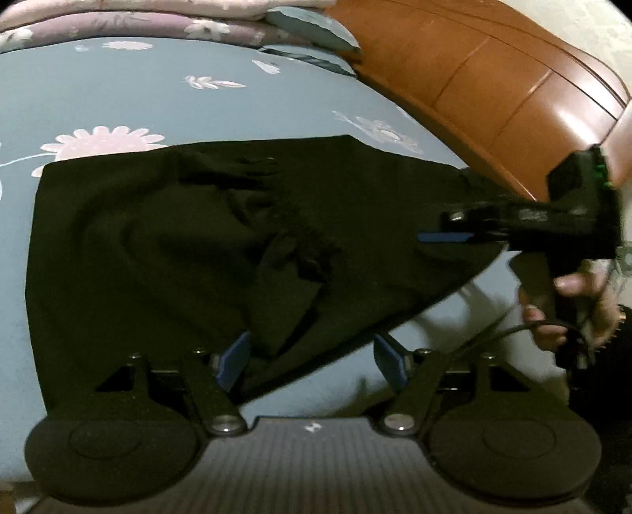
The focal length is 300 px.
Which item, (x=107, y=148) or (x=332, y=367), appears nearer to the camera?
(x=332, y=367)

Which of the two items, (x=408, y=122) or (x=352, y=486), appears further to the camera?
(x=408, y=122)

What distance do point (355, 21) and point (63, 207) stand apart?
145.6 centimetres

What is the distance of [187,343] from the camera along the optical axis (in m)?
0.138

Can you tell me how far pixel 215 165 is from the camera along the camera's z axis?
0.666 feet

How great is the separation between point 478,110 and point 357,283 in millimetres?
800

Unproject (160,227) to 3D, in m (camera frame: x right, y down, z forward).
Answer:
(-0.097, -0.025, 0.169)

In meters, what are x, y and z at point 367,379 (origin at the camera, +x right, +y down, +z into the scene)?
(0.035, 0.072, 0.177)

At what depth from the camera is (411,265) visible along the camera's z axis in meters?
0.270

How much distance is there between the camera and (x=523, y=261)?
0.186 m

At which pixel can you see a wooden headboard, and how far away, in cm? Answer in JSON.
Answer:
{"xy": [494, 78], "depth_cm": 61.9}

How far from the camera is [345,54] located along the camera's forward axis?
39.27 inches

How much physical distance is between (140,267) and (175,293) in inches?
1.07

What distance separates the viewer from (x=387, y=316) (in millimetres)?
211

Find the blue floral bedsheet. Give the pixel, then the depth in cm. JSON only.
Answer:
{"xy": [158, 99], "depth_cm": 31.6}

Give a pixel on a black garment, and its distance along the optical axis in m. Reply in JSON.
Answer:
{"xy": [158, 244], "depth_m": 0.163}

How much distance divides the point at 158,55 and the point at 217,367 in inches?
27.16

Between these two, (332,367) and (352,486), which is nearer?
(352,486)

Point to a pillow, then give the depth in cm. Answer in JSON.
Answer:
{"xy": [307, 23], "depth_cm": 79.3}

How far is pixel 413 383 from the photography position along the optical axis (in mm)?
77

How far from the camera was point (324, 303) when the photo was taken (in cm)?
19.5
